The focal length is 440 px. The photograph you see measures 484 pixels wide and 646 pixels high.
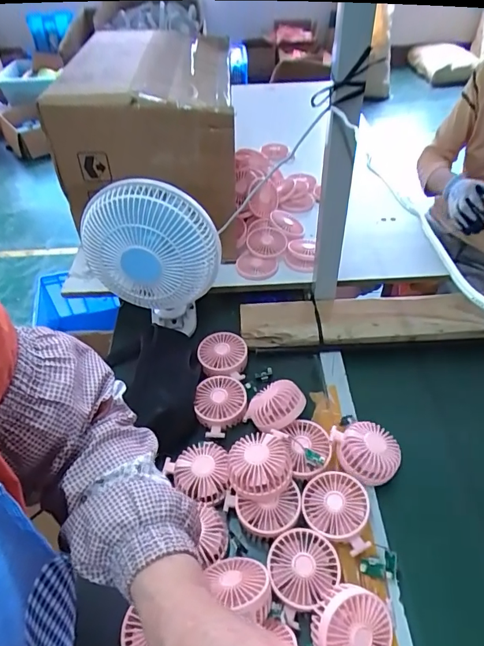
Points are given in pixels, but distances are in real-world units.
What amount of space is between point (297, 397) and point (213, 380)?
0.502 feet

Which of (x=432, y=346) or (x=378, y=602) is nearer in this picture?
(x=378, y=602)

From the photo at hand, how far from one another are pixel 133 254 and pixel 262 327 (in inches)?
11.24

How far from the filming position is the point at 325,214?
3.296 ft

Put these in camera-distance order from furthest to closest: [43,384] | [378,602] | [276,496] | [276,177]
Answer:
[276,177]
[276,496]
[378,602]
[43,384]

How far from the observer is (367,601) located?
0.493 meters

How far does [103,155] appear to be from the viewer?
773mm

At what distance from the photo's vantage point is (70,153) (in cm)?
77.1

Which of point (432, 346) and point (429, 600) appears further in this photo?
point (432, 346)

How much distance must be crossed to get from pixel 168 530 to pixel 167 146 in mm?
680

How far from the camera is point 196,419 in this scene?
0.722 m

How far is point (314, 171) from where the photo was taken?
4.613 ft

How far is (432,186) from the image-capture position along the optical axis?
1.173 meters

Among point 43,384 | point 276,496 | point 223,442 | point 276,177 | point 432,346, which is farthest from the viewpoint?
point 276,177

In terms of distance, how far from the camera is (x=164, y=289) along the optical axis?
27.86 inches

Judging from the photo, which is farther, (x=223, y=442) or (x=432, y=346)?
(x=432, y=346)

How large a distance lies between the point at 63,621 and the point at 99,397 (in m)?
0.169

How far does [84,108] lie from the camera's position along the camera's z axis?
28.51 inches

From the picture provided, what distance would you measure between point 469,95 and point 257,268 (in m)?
0.746

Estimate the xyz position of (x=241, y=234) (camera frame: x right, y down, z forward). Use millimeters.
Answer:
(-1, -198, 992)

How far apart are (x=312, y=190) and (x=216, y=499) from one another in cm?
86.7

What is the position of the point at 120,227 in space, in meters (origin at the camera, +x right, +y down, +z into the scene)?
(-0.177, -0.139, 0.643)

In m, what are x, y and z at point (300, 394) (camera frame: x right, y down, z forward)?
(0.092, 0.114, 0.698)
